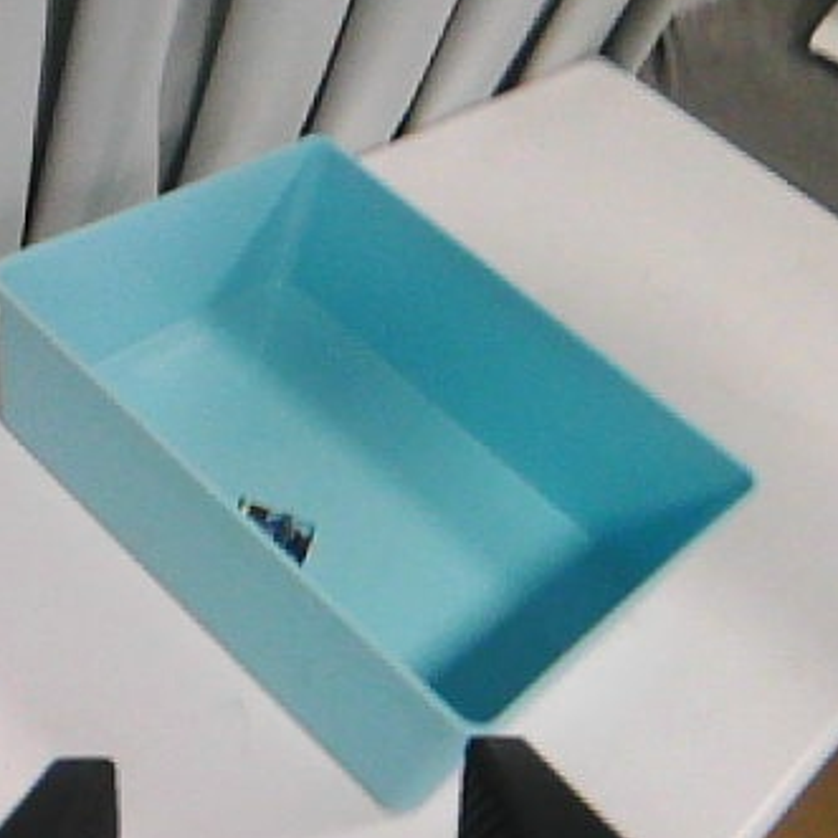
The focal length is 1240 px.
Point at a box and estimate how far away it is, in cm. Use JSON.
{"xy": [170, 479], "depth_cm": 55.4}
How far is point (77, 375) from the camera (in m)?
0.566
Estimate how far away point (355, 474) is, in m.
0.685
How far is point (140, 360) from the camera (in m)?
0.695
